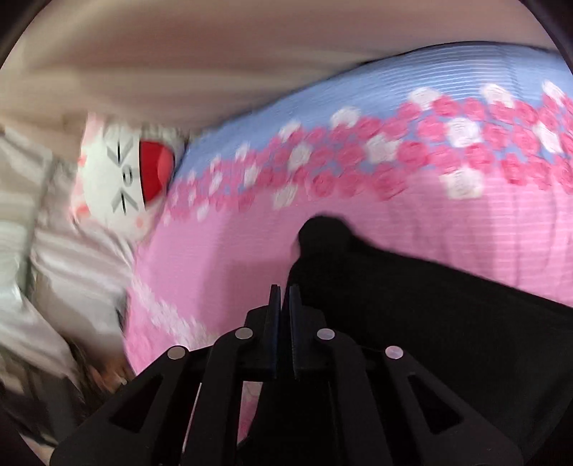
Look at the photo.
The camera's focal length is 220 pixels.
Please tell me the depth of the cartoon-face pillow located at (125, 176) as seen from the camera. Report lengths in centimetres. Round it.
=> 47 centimetres or so.
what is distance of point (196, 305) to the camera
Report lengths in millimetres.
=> I'd estimate 321 millimetres.
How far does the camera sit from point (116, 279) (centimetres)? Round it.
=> It's 67 centimetres away.
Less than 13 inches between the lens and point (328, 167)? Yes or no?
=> Yes
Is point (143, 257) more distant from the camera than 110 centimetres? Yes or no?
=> No
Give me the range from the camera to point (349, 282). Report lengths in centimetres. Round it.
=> Approximately 14 centimetres.
